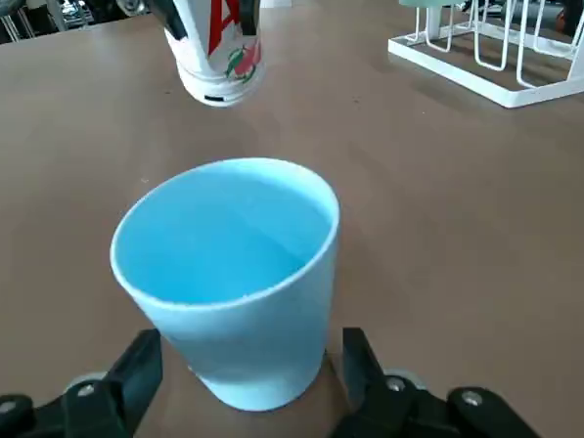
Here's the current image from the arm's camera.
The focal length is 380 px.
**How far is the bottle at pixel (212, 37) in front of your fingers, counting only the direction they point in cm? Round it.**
5

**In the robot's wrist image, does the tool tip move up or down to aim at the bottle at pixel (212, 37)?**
up

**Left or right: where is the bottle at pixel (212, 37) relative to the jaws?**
left

